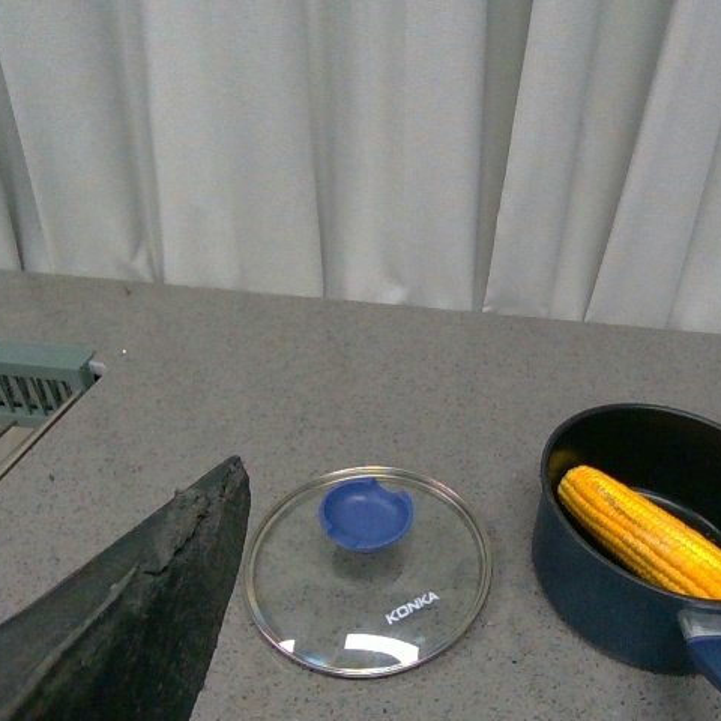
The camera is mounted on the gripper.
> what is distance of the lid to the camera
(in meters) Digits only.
0.412
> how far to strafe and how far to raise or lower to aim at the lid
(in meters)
left 0.059, then down 0.259
